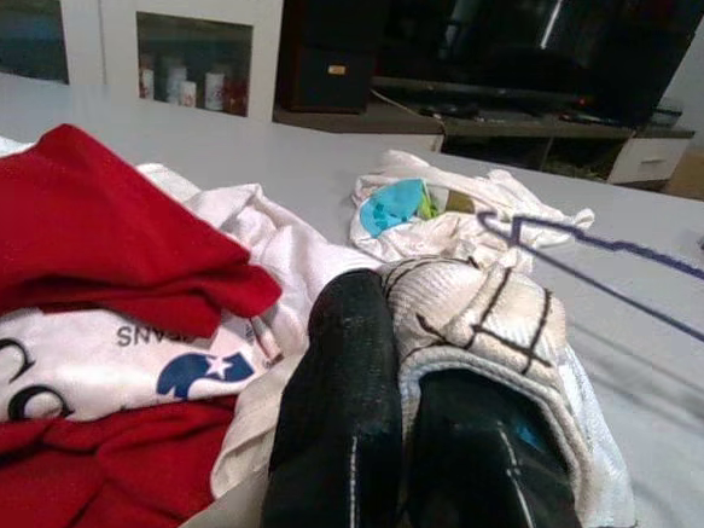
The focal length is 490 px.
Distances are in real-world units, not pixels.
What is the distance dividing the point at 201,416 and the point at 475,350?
200 mm

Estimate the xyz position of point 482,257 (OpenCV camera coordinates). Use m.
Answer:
(0.122, -0.005, 0.462)

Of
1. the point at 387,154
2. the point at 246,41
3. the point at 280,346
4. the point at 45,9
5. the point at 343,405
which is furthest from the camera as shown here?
the point at 246,41

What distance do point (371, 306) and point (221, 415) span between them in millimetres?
192

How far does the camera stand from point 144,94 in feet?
3.75

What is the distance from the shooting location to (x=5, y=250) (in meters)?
0.20

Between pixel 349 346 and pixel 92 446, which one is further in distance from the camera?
pixel 92 446

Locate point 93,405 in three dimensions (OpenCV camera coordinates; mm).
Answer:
(-112, 62, 213)

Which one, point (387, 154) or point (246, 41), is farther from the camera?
point (246, 41)

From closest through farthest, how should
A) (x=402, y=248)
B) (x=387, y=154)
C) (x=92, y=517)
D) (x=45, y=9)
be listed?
1. (x=92, y=517)
2. (x=402, y=248)
3. (x=387, y=154)
4. (x=45, y=9)

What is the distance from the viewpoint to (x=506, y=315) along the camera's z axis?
6.8 cm

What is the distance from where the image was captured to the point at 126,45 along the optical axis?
999 mm

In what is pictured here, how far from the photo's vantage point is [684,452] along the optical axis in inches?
12.39

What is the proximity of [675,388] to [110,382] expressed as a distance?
1.265 ft

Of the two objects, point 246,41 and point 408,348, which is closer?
point 408,348

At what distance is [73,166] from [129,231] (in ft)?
0.15

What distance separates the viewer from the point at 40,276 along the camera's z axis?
0.20 m

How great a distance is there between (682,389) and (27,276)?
0.43 metres

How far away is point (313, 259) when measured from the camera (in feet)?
1.02

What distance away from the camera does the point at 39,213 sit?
207 millimetres

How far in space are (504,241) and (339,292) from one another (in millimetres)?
441

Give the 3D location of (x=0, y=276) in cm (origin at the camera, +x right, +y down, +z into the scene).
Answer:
(-14.1, 0.5, 19.6)

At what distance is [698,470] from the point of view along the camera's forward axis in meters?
0.30
